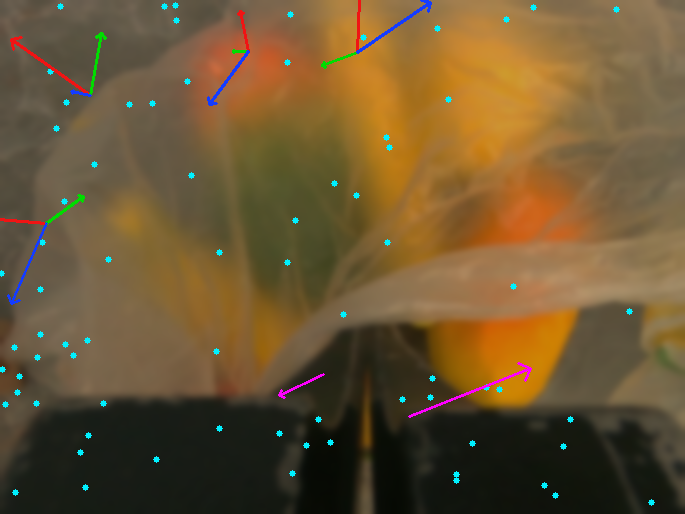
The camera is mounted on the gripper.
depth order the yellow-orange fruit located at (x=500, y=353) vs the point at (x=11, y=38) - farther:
the point at (x=11, y=38)
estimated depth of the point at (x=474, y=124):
19.7 cm
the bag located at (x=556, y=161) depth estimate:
19.5 cm
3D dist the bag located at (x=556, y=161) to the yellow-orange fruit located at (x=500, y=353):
8.7 cm
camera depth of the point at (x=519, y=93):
20.2 cm
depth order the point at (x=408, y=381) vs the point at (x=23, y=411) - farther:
the point at (x=23, y=411)
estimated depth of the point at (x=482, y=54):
20.7 cm
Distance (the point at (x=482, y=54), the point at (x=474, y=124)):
3.8 cm
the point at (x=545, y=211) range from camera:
18.8 cm
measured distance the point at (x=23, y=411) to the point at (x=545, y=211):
23.3 cm
